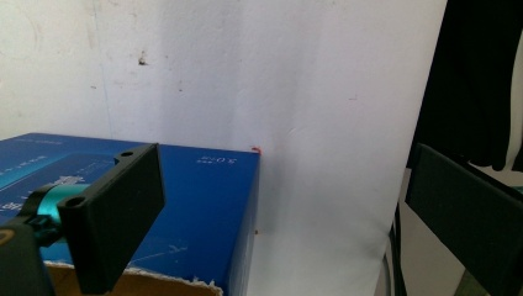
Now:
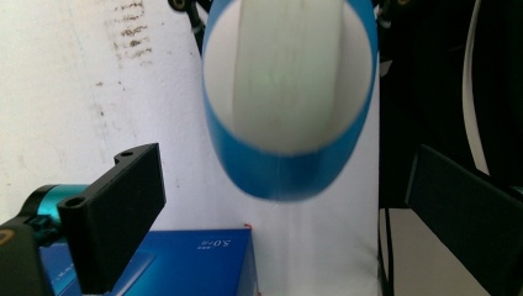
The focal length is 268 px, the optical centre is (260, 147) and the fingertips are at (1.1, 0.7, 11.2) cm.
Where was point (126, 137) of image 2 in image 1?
[123, 16]
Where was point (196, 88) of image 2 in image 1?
out of view
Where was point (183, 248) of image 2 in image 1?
[178, 160]
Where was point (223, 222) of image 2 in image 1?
[228, 142]
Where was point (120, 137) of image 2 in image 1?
[115, 15]
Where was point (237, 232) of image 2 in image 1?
[244, 154]
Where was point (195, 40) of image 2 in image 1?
out of view
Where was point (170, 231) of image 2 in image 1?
[162, 144]
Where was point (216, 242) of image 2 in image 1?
[219, 159]
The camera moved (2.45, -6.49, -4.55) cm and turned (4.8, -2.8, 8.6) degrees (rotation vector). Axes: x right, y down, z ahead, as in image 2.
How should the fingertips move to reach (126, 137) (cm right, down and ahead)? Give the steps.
In image 1: (123, 16)
Lens distortion: small
Corrected for the turn = (123, 16) rotated by (-4.8, 2.8, -8.6) degrees = (128, 65)
Shift in y = 65 - 137 = -72 px
Pixels from centre = 65 - 147 = -82 px
Depth = (focal length * move down - pixels from centre * move ahead) / shift = (268 * (-6.49) - (-82) * (-4.55)) / (-72) = (-1739.32 - 373.1) / (-72) = -2112.42 / (-72) = 29.3 cm
Right of the camera = (x - centre x) * depth / focal length = (126 - 260) * 29.3 / 268 = -14.7 cm
Down from the camera = (y - centre y) * depth / focal length = (137 - 147) * 29.3 / 268 = -1.1 cm
Offset = (right, down, depth) - fingertips = (-14.7, -1.1, 29.3) - (1.1, 0.7, 11.2) = (-15.8, -1.8, 18.1) cm
Between the fingers? no
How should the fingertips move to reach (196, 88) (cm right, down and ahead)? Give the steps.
In image 1: out of view, so can't triangulate
Depth: about 27.2 cm
Right of the camera = (x - centre x) * depth / focal length = (196 - 260) * 27.2 / 268 = -6.5 cm
Down from the camera = (y - centre y) * depth / focal length = (88 - 147) * 27.2 / 268 = -6.0 cm
Offset = (right, down, depth) - fingertips = (-6.5, -6.0, 27.2) - (1.1, 0.7, 11.2) = (-7.6, -6.7, 16.0) cm
Between the fingers? no
